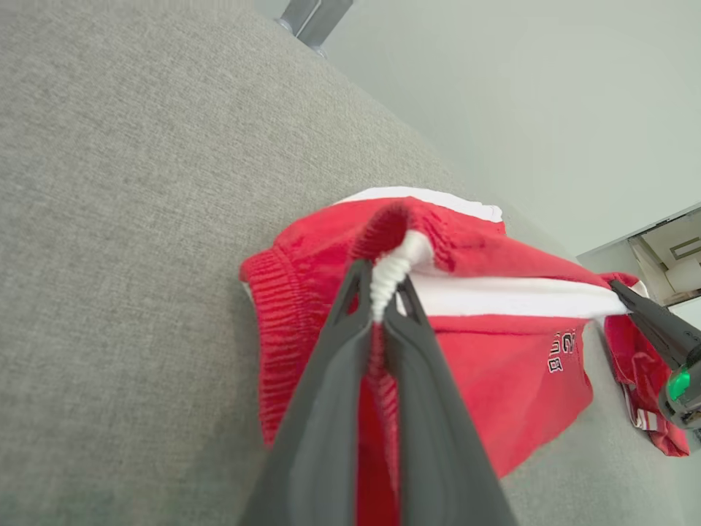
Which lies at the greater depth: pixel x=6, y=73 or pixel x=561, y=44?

pixel x=561, y=44

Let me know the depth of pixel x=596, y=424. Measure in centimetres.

33.1 centimeters

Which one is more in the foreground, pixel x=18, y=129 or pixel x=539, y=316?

pixel x=18, y=129

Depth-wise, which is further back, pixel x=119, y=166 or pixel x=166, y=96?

pixel x=166, y=96

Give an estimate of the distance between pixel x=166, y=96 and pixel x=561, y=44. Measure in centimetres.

64.4 centimeters

